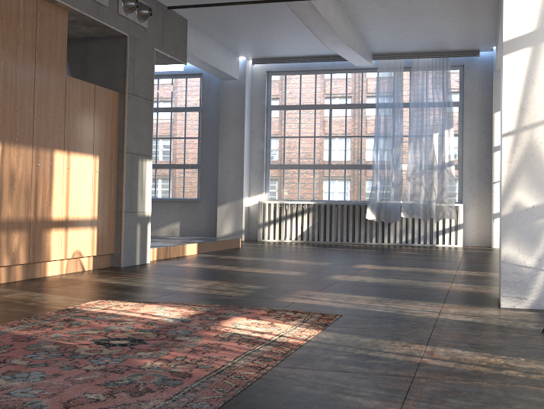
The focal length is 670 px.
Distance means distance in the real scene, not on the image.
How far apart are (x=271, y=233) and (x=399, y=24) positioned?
17.3 ft

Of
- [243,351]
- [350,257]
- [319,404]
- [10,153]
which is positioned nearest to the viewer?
[319,404]

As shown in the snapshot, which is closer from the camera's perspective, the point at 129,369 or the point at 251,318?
the point at 129,369

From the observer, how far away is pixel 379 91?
13.9 m

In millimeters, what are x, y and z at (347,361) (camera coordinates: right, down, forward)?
(358, 743, 3205)

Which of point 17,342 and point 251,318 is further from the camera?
point 251,318

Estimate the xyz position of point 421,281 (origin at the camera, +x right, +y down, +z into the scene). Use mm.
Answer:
(1527, 780, 6807)

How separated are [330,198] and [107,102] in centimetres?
742

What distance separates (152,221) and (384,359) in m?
12.9

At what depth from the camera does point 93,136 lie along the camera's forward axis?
755 centimetres

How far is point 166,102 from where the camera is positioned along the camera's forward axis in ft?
51.3

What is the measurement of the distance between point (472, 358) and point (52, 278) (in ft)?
15.4

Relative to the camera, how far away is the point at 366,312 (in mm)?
4714

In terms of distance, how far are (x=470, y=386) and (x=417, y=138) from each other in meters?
11.3

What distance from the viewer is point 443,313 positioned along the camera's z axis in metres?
4.67

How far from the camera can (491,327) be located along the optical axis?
4.13 m

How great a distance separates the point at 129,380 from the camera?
283 cm

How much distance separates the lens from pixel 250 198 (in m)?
15.0

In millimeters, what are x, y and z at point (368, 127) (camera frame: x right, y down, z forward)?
(2054, -1648, 14235)

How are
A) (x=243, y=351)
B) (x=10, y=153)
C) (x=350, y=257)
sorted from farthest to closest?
(x=350, y=257) > (x=10, y=153) > (x=243, y=351)

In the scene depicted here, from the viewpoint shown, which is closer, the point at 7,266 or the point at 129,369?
the point at 129,369

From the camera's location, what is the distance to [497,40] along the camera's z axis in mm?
11689

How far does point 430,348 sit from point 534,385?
79 cm
